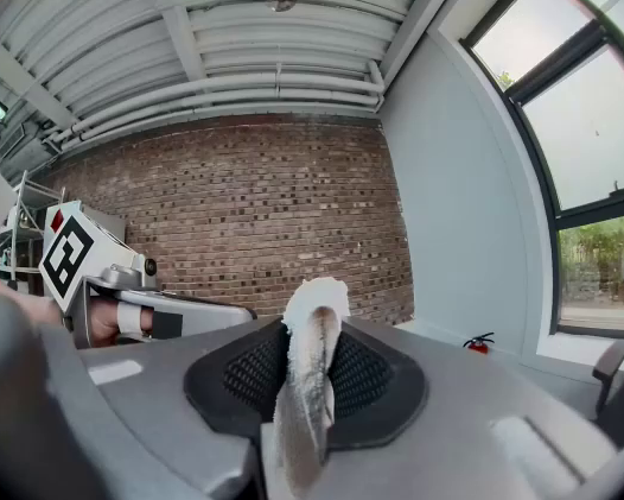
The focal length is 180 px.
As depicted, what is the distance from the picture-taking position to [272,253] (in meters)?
1.441

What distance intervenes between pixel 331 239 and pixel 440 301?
106.3cm

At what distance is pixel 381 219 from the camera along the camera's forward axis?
161.2 cm

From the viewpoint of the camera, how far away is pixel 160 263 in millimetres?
1279

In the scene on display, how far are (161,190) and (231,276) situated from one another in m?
1.031

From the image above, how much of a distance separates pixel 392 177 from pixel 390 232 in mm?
578

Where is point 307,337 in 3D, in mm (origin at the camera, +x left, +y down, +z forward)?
(2, 47, 91)

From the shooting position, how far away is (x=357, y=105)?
1.442m

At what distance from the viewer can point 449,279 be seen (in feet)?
3.918

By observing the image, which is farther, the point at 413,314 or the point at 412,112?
the point at 413,314

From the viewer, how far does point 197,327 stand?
105mm

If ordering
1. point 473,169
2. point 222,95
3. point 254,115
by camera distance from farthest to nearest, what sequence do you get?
point 254,115 → point 222,95 → point 473,169

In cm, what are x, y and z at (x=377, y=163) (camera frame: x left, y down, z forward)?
(-68.1, -87.6, 163.7)

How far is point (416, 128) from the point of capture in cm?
121.4

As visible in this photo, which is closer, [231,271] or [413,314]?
[231,271]

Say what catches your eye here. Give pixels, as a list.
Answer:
- cloth [305,394]

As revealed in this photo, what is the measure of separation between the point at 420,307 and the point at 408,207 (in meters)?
0.964

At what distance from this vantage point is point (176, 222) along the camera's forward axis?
1.312 m
